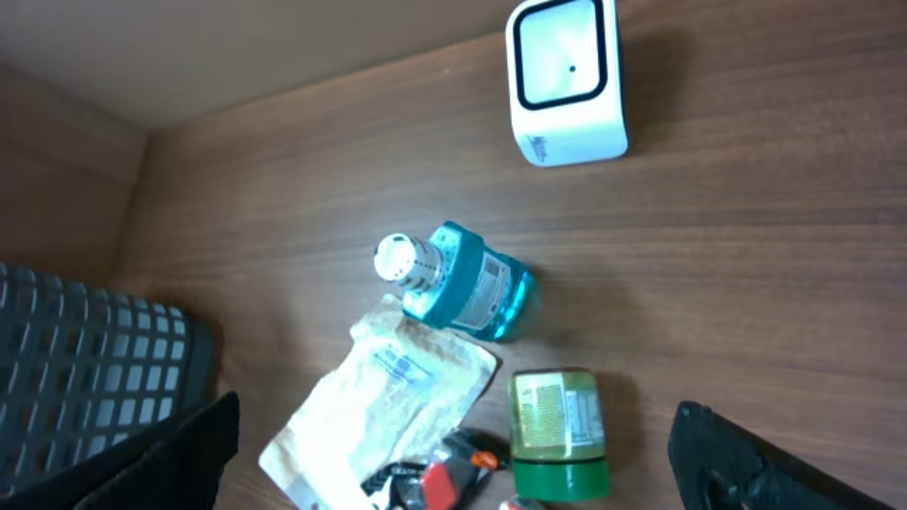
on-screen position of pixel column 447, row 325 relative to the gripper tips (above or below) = above
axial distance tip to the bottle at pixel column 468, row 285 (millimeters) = 207
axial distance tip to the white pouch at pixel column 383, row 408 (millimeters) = 251
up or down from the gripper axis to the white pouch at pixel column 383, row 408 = down
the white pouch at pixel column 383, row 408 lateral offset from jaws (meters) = 0.062 left
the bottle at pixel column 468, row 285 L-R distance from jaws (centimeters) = 1.2 right
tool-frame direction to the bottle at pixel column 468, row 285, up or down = down
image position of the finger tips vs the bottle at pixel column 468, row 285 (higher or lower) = lower
